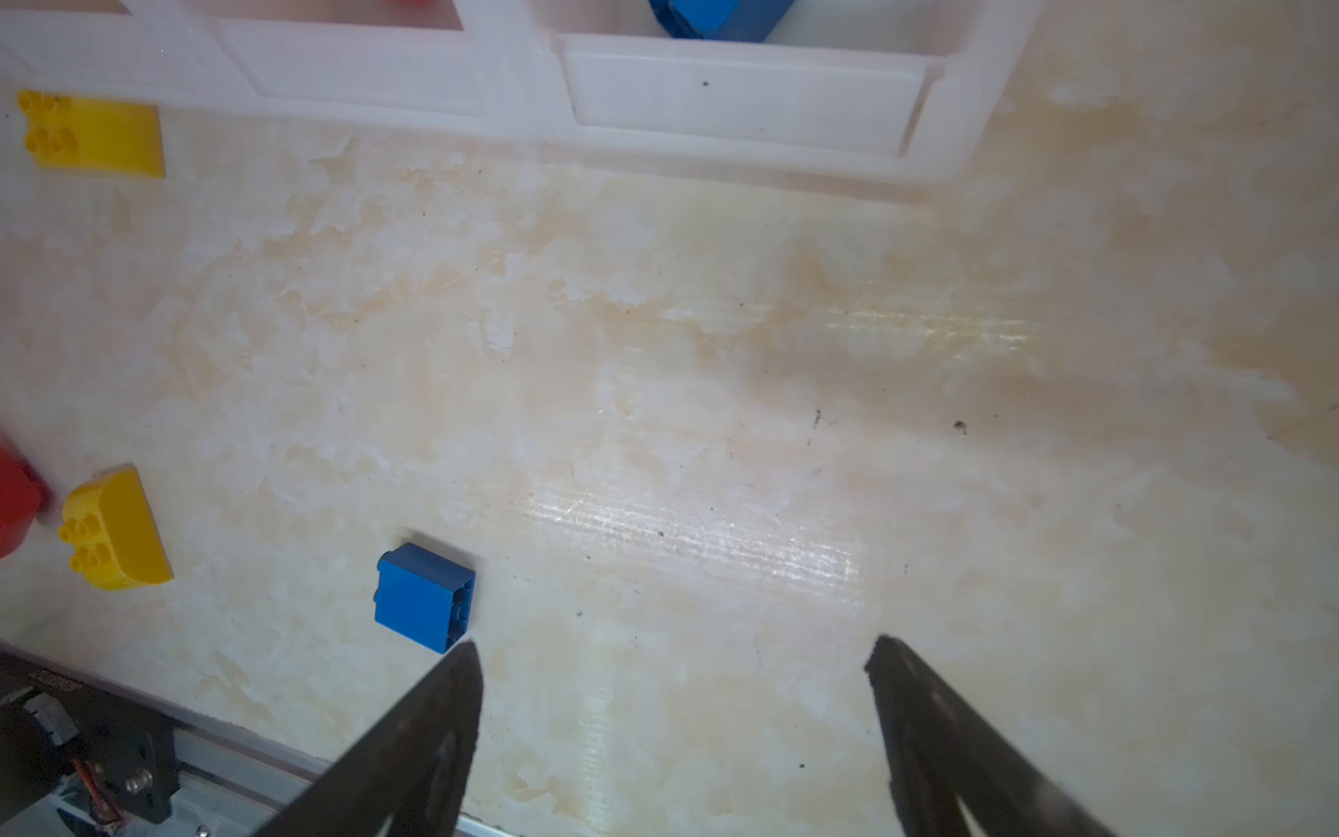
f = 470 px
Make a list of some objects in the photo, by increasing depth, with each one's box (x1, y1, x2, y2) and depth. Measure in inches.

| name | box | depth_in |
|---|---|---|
| white plastic bin | [0, 0, 1043, 183] | 4.3 |
| blue toy block | [374, 543, 475, 653] | 8.1 |

